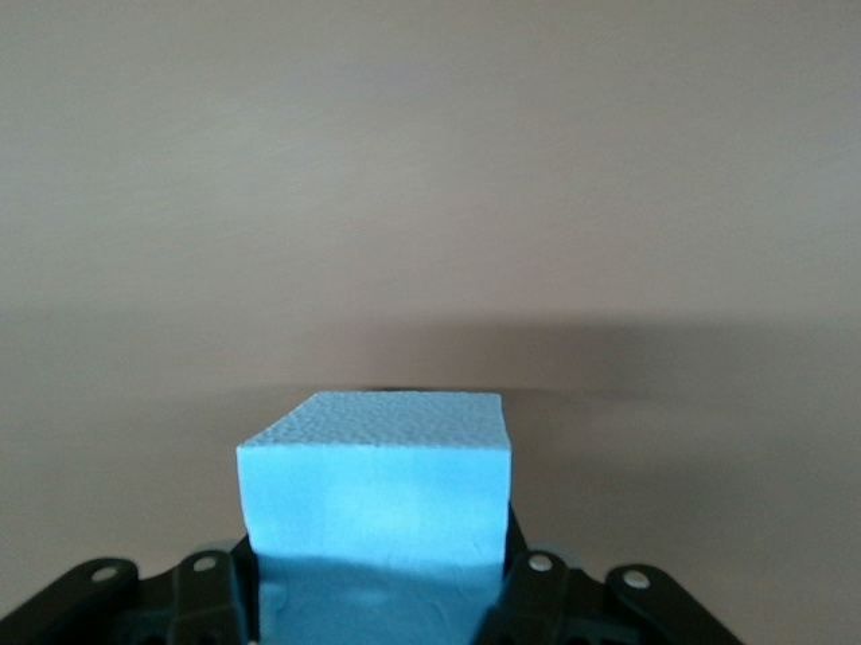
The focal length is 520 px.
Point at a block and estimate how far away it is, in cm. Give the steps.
Position in the image: (374, 493)
Edge pixels: (245, 518), (506, 518)
Apparent size = 506 − 245 = 261 px
Actual size ≈ 5.5 cm
Distance = focal length × actual size ÷ apparent size = 520 × 5.5 ÷ 261 = 11.0 cm
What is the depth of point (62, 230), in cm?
20.3
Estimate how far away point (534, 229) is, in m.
0.192
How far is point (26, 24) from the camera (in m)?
0.193
